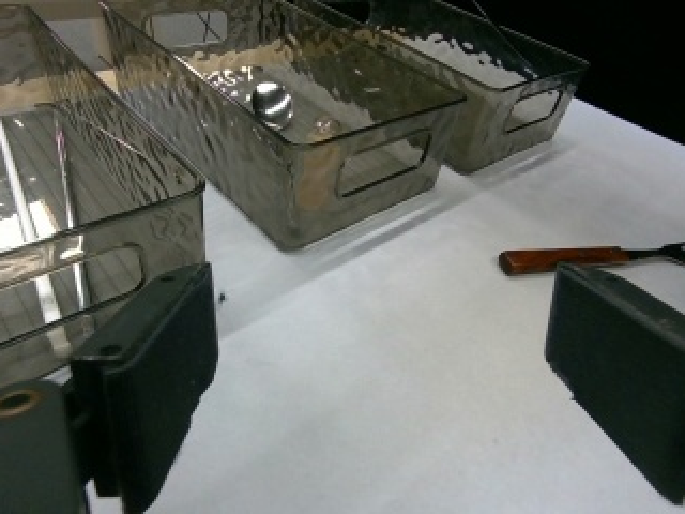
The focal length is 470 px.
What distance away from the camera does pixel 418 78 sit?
0.344 metres

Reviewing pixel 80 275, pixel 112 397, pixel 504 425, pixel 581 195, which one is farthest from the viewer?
pixel 581 195

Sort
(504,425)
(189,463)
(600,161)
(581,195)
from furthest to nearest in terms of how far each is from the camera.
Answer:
(600,161) > (581,195) > (504,425) > (189,463)

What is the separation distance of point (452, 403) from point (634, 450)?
0.525 feet

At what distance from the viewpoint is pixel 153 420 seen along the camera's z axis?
0.225 feet

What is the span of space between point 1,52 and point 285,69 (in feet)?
0.765

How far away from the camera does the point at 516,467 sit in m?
0.210

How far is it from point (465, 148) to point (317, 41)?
165 mm

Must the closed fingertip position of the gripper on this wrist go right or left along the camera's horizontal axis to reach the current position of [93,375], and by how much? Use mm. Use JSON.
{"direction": "left", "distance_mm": 44}

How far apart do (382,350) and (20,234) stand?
21.8 centimetres

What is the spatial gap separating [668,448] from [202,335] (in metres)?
0.080

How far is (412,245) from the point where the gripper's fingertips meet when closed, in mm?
206

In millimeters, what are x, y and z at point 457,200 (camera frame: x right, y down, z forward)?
(90, -45, 364)

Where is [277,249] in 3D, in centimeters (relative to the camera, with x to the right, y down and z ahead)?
(-4.1, -0.5, 29.4)

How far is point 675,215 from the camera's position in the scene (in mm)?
395

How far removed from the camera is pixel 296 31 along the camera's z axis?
434 mm

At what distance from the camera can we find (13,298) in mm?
235

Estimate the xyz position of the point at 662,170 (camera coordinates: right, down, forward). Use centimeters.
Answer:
(31.9, -8.6, 45.7)

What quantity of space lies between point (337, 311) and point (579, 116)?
16.59 inches

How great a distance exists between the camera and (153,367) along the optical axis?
6.9 centimetres

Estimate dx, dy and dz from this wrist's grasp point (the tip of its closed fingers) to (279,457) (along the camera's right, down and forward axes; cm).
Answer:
(-3.8, 7.9, 8.6)

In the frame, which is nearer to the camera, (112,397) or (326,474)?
(112,397)

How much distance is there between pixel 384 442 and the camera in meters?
0.211

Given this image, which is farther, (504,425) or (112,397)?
(504,425)

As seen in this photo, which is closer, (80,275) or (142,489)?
(142,489)

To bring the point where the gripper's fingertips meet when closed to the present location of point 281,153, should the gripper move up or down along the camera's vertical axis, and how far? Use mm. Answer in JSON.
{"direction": "up", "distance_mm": 63}

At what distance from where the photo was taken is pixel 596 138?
19.22 inches
